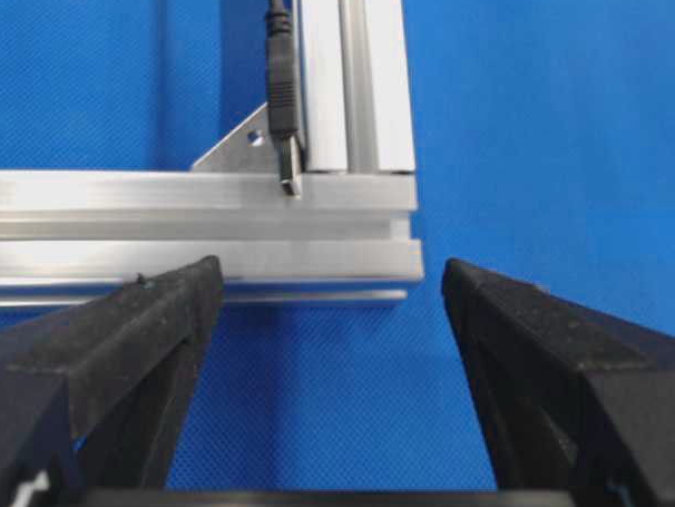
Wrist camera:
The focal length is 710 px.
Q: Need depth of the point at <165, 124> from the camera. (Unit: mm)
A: about 216 millimetres
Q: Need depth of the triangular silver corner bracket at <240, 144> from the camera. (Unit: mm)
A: about 193 millimetres
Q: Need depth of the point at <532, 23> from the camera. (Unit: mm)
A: about 254 millimetres
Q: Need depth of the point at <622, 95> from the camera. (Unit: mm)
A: about 251 millimetres
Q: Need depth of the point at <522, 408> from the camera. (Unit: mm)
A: about 125 millimetres
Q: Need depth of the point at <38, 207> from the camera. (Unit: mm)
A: about 176 millimetres
